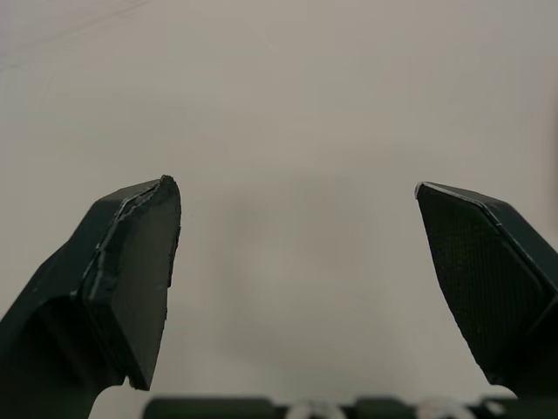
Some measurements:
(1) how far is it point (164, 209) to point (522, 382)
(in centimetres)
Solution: It's about 8.2 cm.
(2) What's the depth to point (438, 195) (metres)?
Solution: Maybe 0.085 m.
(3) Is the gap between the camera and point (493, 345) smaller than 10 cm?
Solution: yes
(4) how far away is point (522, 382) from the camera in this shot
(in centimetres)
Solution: Point (522, 382) sits about 6.1 cm away.
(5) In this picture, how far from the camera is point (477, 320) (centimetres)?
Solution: Approximately 7.1 cm.
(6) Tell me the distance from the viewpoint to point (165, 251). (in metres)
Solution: Roughly 0.082 m from the viewpoint.
